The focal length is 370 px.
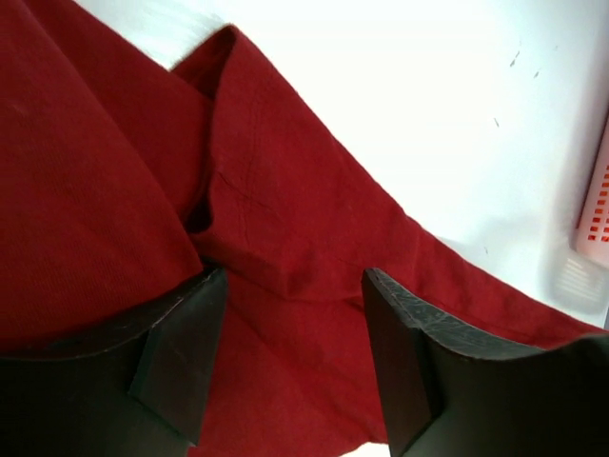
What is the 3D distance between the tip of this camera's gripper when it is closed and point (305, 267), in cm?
1.9

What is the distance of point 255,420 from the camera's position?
0.16 meters

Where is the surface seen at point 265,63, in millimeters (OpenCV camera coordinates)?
(-17, -70, 153)

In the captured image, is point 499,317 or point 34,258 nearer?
point 34,258

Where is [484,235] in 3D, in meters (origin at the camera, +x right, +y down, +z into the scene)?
(0.150, 0.002, 0.313)

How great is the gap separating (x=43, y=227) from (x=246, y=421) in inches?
4.37

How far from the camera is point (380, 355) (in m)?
0.11

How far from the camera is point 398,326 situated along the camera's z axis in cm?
8.9

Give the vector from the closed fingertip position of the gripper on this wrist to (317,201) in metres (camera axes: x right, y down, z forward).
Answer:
(0.011, -0.032, 0.028)

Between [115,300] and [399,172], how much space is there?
0.596 feet

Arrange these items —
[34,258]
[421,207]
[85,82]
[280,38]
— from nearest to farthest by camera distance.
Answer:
[34,258], [85,82], [280,38], [421,207]

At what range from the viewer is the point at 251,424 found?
158mm

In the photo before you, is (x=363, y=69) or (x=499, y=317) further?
(x=499, y=317)

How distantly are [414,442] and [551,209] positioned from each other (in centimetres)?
39.6

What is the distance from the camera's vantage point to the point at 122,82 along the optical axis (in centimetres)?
11.8

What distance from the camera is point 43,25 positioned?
10.5 centimetres

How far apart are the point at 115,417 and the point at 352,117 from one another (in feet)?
0.58

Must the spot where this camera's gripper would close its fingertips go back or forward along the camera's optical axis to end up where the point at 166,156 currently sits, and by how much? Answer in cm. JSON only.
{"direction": "back", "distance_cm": 2.6}

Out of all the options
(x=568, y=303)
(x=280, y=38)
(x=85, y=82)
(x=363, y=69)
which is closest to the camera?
(x=85, y=82)

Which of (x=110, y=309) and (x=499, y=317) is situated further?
(x=499, y=317)

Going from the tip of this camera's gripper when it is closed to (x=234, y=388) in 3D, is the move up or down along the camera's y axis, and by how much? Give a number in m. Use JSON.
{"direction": "down", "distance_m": 0.045}

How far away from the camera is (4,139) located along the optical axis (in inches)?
3.37

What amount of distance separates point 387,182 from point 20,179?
0.605 ft

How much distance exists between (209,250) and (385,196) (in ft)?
0.38

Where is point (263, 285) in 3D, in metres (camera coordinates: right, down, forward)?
(-0.018, 0.021, 0.152)

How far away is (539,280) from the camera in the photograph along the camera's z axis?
40.0 cm

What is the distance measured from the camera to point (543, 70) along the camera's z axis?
33.2 cm
